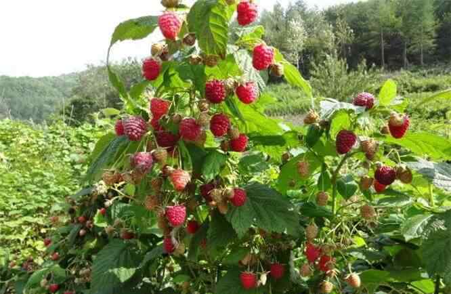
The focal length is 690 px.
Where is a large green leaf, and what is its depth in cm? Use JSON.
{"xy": [265, 212], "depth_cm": 58.9}
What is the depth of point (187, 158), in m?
0.587
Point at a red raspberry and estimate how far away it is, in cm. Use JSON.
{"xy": [169, 25], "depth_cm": 53.0}
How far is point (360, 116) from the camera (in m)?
0.559
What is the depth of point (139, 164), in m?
0.528
